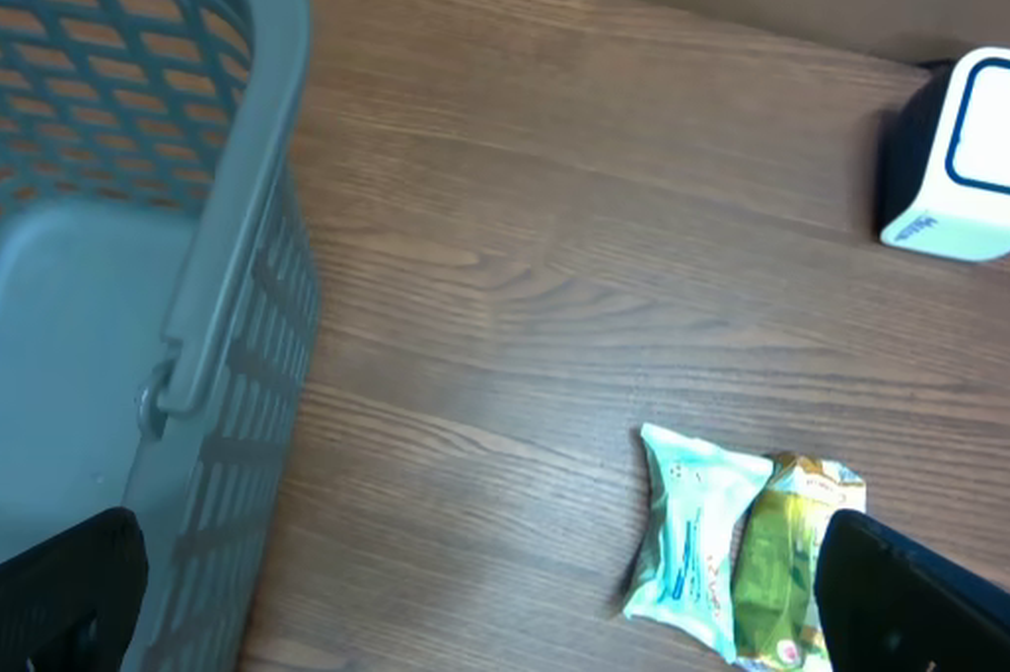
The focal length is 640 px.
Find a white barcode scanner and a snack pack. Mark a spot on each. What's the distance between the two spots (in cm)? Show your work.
White barcode scanner: pixel (977, 152), depth ≈ 42.6 cm
Snack pack: pixel (711, 477), depth ≈ 41.5 cm
Offset in the image plane ≈ 28.4 cm
Depth offset = 42.6 - 41.5 = 1.1 cm
Straight-line distance = √(offset in the image plane² + depth offset²) = √(28.4² + 1.1²) = 28.4 cm
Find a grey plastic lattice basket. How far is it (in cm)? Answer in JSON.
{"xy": [79, 284], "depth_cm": 45.5}
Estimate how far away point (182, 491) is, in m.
0.176
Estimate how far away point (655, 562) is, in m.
0.403
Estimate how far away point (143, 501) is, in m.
0.175
